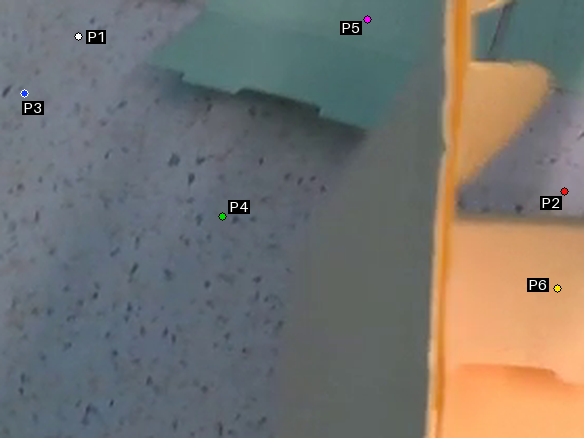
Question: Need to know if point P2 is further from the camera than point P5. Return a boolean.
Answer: false

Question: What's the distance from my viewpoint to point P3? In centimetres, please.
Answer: 29.7 cm

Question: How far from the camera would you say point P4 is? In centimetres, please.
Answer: 26.1 cm

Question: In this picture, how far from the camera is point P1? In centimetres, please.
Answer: 30.0 cm

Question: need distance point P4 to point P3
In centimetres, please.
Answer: 8.8 cm

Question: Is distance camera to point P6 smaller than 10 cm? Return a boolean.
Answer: false

